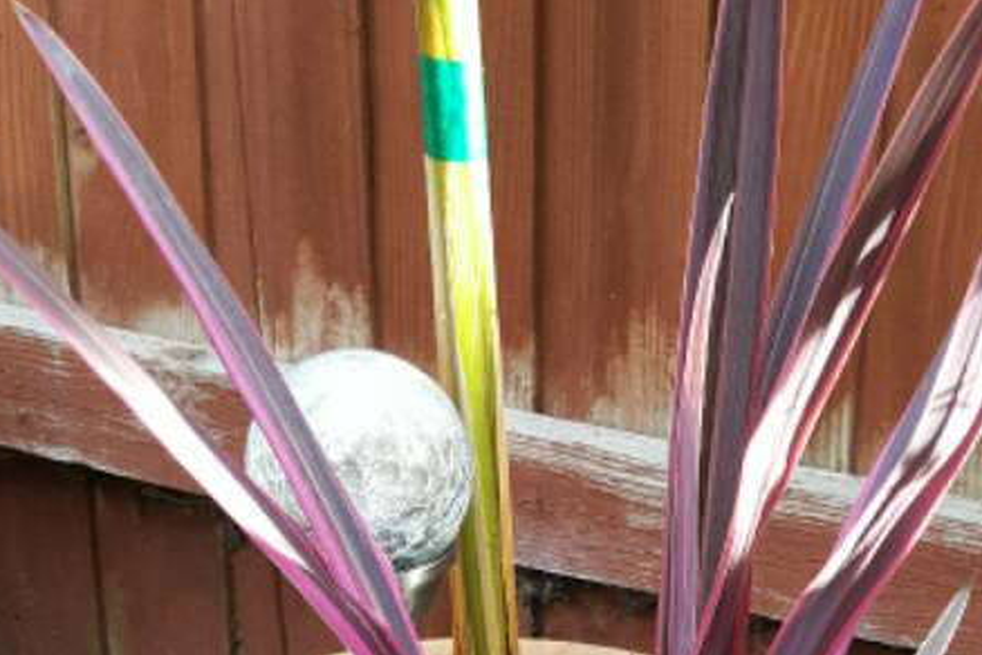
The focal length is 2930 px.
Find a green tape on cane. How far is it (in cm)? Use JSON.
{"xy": [449, 113], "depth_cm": 152.5}
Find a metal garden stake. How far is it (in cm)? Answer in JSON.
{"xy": [384, 476], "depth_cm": 145.3}
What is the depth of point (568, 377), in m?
1.95
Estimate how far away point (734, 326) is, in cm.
124.7
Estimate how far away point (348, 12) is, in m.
1.90
